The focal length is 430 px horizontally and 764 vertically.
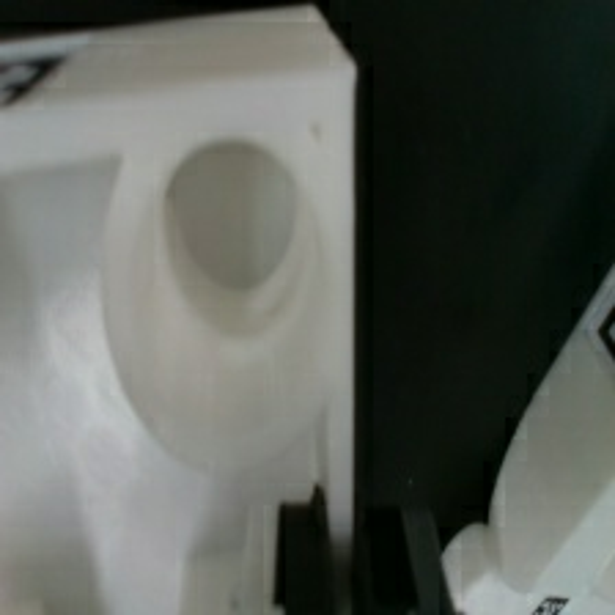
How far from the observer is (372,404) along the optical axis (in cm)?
14.1

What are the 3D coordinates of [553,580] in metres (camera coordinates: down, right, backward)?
(0.056, 0.086, -0.155)

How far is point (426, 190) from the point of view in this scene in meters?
0.114

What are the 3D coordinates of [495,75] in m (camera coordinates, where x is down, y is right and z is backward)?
(-0.031, 0.045, -0.106)

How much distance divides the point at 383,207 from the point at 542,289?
6.4cm

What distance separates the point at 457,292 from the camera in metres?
0.131

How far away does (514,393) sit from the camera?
15.9cm

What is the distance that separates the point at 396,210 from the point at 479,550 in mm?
93

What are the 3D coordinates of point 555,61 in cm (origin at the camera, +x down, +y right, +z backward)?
(-3.4, 6.1, -10.9)

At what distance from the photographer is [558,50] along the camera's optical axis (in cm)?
10.8

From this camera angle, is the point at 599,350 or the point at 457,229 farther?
the point at 599,350

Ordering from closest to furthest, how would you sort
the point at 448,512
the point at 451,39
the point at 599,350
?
the point at 451,39
the point at 599,350
the point at 448,512

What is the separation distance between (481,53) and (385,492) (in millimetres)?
95

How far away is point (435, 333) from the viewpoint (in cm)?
13.6

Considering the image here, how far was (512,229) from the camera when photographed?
0.127 m

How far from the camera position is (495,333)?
143 mm

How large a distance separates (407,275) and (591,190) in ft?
0.191

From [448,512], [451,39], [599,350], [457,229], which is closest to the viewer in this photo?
[451,39]

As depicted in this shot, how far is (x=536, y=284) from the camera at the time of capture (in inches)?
5.48

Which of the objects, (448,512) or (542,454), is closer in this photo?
(542,454)

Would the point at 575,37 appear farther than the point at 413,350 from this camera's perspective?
No

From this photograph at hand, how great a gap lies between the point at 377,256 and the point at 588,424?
85 millimetres

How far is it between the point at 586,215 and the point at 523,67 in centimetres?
4.5
